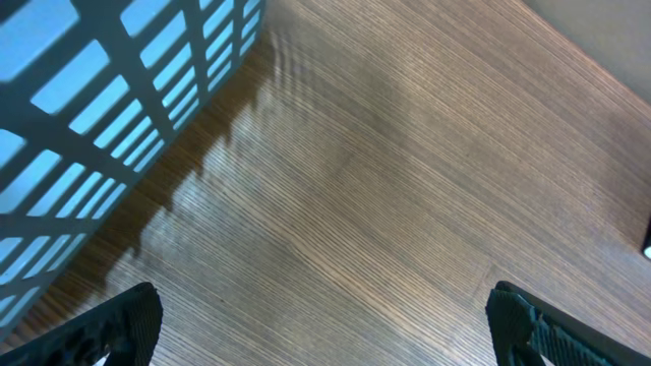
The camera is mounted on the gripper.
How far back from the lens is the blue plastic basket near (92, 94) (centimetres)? 11.7 centimeters
